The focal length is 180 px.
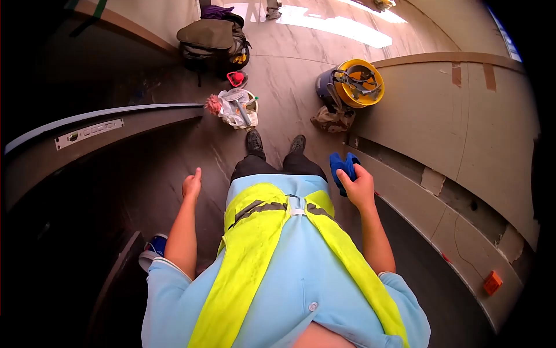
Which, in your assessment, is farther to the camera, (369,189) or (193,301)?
(369,189)

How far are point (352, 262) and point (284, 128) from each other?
3.533 ft

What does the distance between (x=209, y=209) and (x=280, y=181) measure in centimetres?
89.4

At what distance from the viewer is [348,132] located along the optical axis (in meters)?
1.224

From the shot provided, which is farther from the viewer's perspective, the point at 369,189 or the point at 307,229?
the point at 369,189

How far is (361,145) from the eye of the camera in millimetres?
1127

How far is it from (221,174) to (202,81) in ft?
2.228

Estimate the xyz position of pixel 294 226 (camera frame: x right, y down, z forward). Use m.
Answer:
(0.037, 0.089, 0.314)

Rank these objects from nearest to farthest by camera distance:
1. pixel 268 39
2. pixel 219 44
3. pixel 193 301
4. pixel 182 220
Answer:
pixel 193 301
pixel 182 220
pixel 219 44
pixel 268 39

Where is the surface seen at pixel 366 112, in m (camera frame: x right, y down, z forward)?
(0.624, -0.438, 1.030)

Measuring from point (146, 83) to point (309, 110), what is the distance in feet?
3.921

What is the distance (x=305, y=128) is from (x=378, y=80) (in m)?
0.630

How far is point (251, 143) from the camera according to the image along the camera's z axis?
3.844 ft

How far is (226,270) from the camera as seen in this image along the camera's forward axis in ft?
0.718

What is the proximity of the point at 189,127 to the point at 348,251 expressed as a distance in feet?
3.839

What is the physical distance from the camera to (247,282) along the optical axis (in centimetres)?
20.0

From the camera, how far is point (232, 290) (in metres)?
0.186

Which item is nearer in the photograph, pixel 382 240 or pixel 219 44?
pixel 382 240

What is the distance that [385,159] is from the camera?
900mm

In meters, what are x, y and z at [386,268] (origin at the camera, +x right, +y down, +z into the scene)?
(0.288, 0.233, 0.345)

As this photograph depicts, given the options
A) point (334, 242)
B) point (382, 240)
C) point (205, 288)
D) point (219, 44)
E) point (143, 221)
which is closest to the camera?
point (205, 288)

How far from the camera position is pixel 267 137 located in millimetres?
1223

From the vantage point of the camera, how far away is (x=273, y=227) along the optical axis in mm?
308
